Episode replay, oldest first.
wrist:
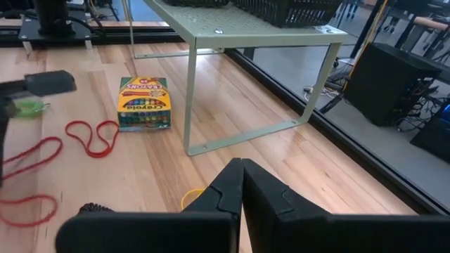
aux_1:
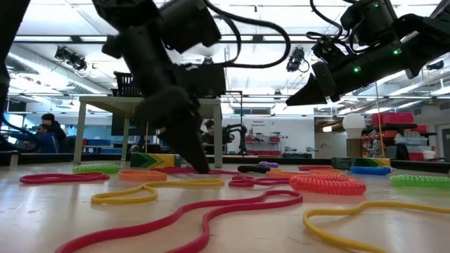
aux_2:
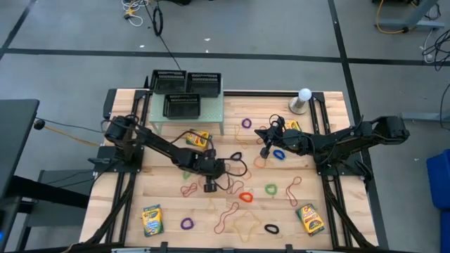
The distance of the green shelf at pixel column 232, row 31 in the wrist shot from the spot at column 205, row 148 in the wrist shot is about 15.2 cm.
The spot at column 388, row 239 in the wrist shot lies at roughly 3.4 cm from the camera.
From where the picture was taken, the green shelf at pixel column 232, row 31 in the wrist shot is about 23.7 cm away.
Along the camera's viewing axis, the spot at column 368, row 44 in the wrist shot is 201.9 cm out.
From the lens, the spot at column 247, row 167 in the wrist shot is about 9.3 cm away.
